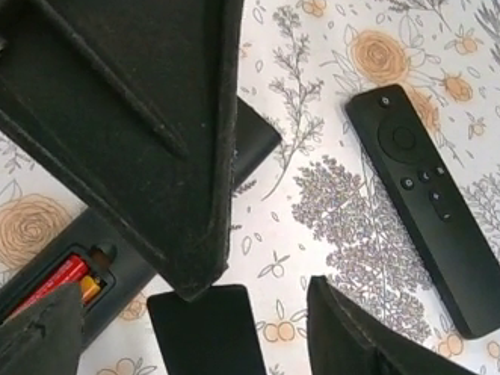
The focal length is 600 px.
Before grasping the remote control at (476, 292), should you move the gripper right? Return a boolean.
=> True
In this picture, how far from the camera is the remote control at (476, 292)?
=> About 32 cm.
